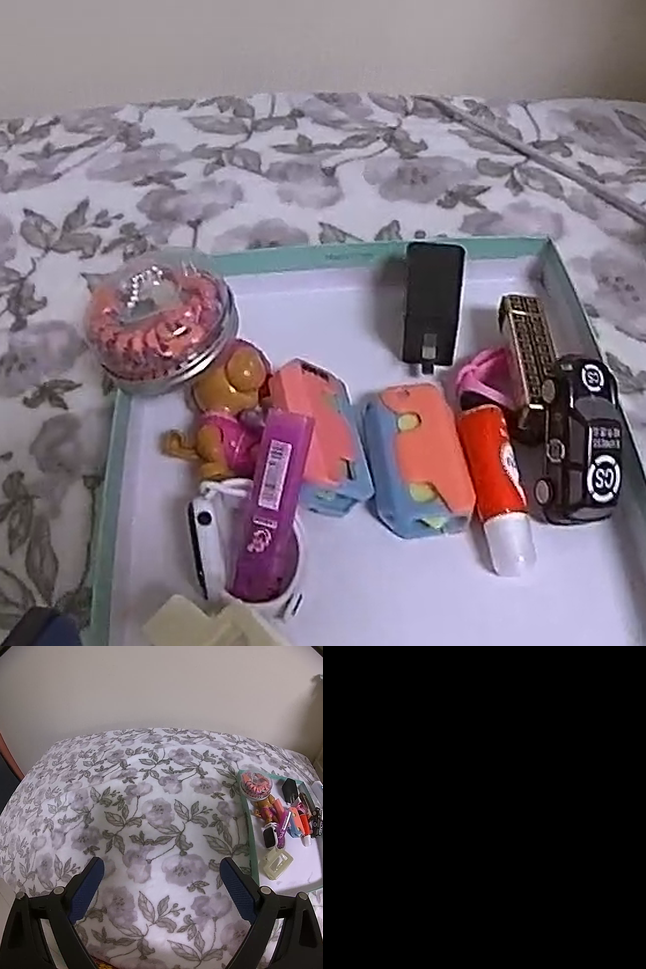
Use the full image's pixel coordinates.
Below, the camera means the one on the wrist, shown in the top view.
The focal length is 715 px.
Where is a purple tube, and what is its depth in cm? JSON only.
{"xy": [270, 512], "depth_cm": 27.8}
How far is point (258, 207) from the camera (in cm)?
45.7
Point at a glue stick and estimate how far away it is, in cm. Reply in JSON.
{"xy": [495, 488], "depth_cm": 29.6}
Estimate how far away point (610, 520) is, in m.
0.311
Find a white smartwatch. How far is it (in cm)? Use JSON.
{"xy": [205, 542], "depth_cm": 26.8}
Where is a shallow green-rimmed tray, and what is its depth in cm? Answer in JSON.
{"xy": [639, 554], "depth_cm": 29.5}
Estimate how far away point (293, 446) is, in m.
0.277
